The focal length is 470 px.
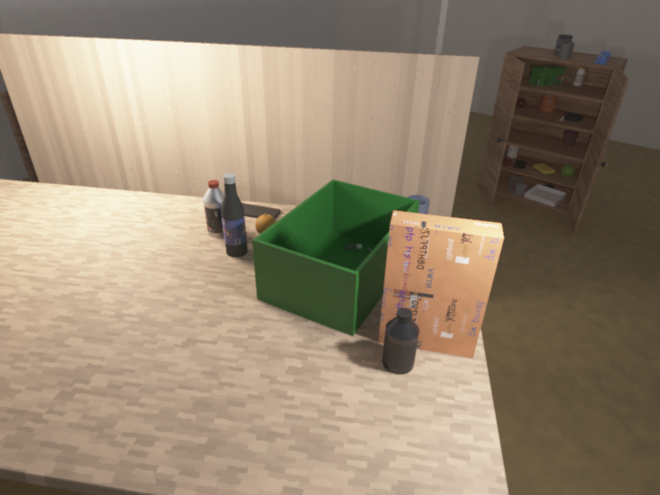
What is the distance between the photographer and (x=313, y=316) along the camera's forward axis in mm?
1072

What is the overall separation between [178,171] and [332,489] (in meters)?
1.53

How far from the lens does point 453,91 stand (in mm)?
1616

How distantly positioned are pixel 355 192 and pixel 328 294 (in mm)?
394

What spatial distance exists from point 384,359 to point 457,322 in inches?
6.49

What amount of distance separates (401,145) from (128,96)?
3.480 feet

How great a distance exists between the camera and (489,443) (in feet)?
2.70

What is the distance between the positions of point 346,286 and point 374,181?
935 millimetres

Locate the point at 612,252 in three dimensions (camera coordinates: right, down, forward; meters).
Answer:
(1.510, 0.029, 2.515)

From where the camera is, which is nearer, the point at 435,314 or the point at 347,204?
the point at 435,314

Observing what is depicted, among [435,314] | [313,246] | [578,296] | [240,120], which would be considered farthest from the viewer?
[578,296]

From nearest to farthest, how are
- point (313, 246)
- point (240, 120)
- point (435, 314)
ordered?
point (435, 314), point (313, 246), point (240, 120)

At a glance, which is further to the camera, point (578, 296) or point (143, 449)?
point (578, 296)

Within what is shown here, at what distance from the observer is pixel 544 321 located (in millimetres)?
2040

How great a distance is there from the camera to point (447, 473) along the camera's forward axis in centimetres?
77.4

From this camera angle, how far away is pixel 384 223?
131.0cm

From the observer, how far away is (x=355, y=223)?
4.458 feet

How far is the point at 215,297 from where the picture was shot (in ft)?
3.77

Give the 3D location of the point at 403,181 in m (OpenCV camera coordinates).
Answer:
(0.282, -0.257, 1.819)

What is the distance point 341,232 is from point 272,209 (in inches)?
10.26

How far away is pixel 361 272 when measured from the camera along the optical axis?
97.5 cm

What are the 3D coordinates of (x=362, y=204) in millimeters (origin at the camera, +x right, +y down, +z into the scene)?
(91, -121, 1315)
